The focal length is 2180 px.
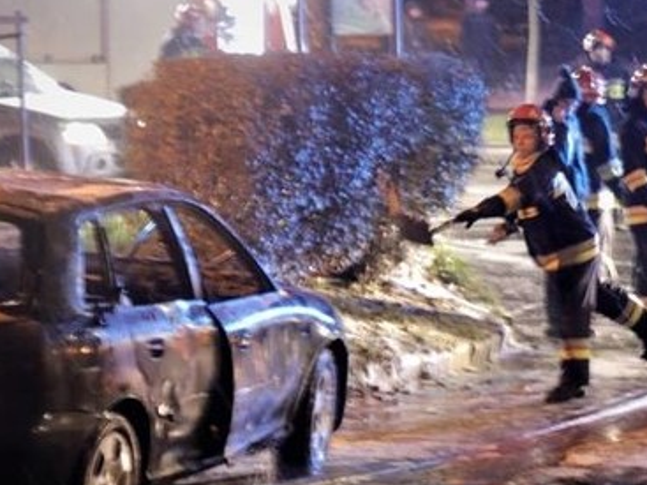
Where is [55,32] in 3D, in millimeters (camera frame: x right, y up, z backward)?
(-3438, 2690, -28201)

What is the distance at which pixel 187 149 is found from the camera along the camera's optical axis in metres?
13.2

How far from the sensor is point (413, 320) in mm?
13951

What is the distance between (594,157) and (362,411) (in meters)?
3.76

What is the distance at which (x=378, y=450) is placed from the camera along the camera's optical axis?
10.7 m

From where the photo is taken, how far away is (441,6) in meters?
49.7

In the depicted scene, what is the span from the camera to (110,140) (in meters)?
20.3

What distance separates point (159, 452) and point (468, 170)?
26.2ft

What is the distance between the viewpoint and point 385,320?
13.8 metres

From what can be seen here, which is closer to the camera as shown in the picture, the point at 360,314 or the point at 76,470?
the point at 76,470

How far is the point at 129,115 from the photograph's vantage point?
13560 millimetres

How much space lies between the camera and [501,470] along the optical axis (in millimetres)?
10256

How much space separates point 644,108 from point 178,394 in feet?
22.8

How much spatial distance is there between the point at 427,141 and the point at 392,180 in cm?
49

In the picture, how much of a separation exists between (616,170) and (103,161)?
6.38 m

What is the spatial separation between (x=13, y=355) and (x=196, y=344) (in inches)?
50.5

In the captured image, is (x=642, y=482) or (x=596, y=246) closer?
(x=642, y=482)

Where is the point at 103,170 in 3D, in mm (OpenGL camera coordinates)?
(-2020, 661, -20086)

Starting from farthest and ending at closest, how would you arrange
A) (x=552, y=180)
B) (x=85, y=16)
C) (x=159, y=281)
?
(x=85, y=16) → (x=552, y=180) → (x=159, y=281)

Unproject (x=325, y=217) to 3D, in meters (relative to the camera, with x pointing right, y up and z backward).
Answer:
(0.01, 0.16, -14.16)

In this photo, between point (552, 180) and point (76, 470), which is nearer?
point (76, 470)

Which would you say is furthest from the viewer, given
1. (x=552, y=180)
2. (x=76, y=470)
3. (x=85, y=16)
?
(x=85, y=16)

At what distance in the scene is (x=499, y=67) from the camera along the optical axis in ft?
155
